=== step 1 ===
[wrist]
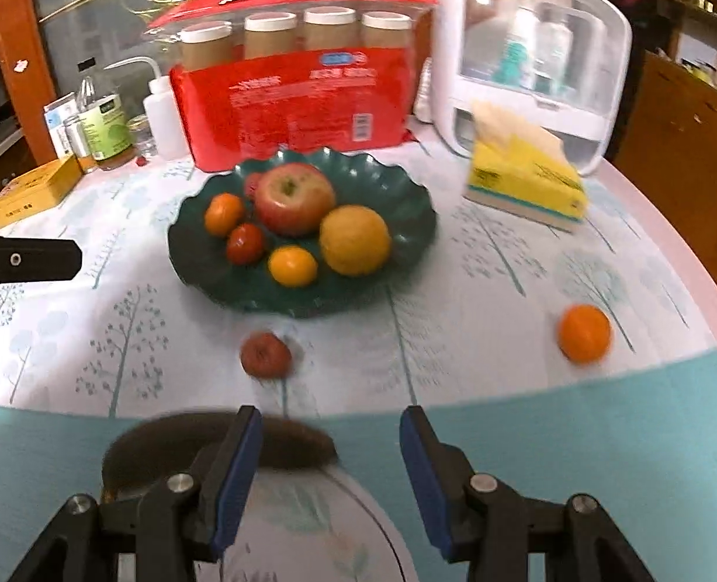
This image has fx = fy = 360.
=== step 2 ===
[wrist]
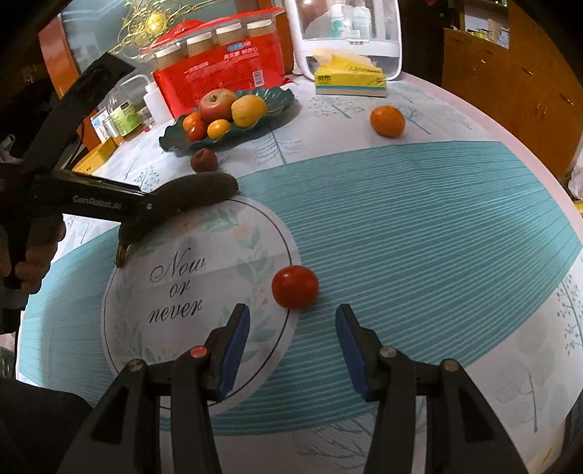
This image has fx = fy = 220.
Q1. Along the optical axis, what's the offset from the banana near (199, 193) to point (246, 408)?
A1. -8.7cm

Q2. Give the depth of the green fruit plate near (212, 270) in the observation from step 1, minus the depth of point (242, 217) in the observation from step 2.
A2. 8.5cm

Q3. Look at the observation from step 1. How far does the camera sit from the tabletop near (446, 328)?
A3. 25.3cm

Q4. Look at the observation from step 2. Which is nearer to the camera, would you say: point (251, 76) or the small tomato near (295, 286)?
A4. the small tomato near (295, 286)

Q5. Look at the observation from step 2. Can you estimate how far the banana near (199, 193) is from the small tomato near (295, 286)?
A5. 13.6cm

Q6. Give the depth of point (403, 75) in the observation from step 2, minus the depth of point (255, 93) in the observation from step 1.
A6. 10.2cm

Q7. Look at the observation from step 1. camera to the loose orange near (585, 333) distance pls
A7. 21.6cm

